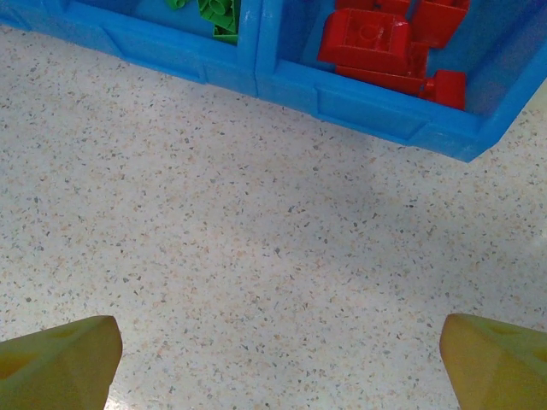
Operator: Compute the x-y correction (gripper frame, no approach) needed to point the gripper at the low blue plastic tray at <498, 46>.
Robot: Right: 5.5 in and up: 2.8 in.
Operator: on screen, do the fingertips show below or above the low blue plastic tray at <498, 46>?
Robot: Below.
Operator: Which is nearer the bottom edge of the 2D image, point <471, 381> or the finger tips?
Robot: Point <471, 381>.
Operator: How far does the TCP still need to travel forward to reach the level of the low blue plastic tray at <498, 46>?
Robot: Around 6.5 in.
